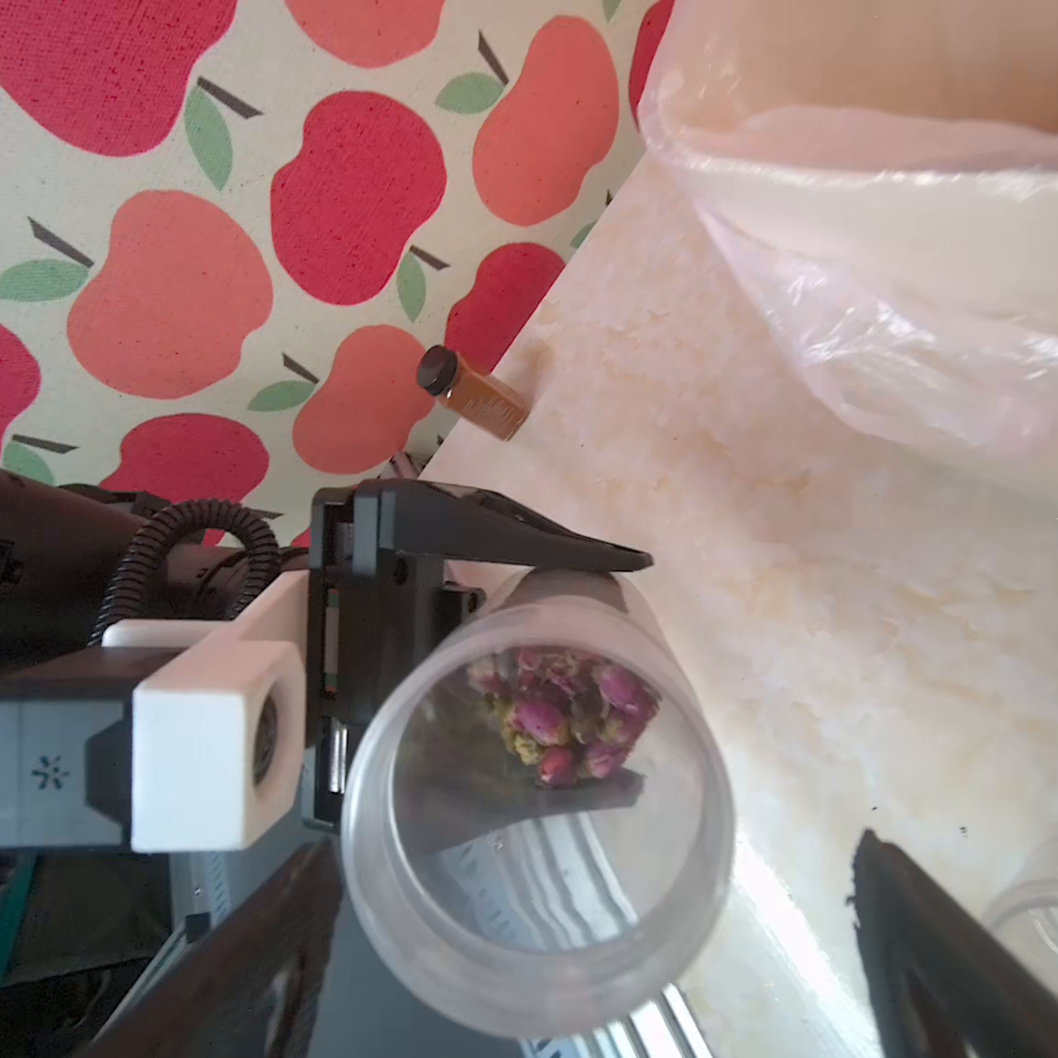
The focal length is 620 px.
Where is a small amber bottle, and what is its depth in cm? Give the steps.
Pixel: (468, 391)
Endpoints: (421, 361), (521, 424)
Span in pixels = √((521 - 421)² + (424 - 361)²) = 118 px
Actual span ≈ 11.2 cm
Depth = focal length × actual span / span in pixels = 620 × 11.2 / 118 = 58.8 cm
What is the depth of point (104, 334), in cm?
54.8
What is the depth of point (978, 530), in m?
0.355
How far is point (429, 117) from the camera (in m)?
0.576
